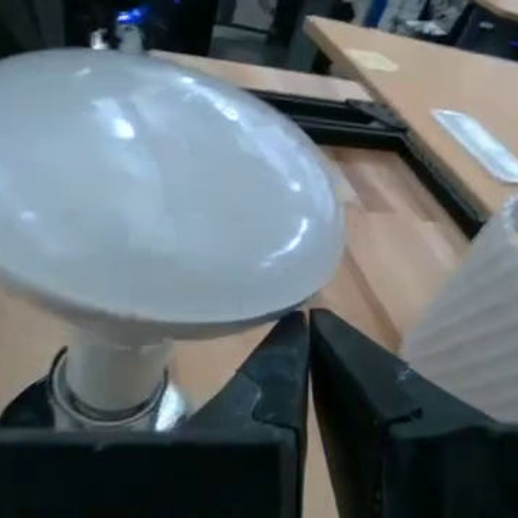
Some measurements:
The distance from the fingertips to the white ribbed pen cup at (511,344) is 6 inches.
